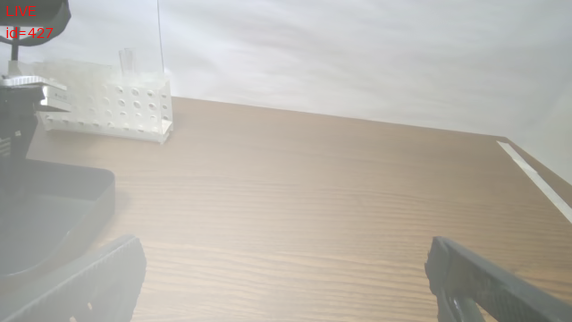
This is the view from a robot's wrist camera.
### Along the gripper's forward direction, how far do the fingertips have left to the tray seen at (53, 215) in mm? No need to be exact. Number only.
166

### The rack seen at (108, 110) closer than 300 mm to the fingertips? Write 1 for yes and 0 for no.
0

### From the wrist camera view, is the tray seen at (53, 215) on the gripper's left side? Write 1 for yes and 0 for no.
1

